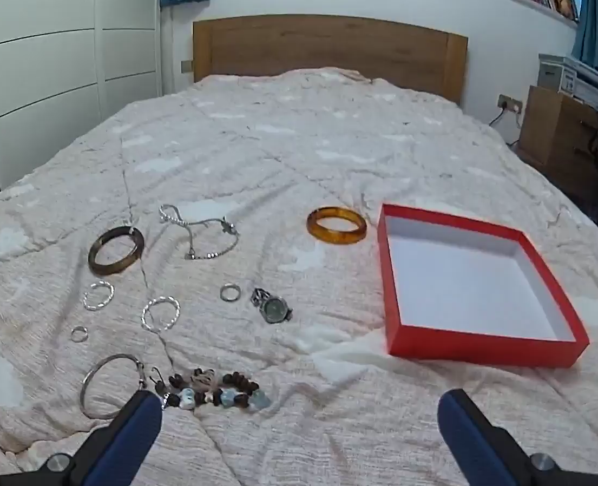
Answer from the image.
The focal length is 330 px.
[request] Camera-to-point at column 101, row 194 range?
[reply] ~500 millimeters
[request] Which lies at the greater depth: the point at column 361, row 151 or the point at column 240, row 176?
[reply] the point at column 361, row 151
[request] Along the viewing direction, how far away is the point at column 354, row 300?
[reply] ~305 millimeters
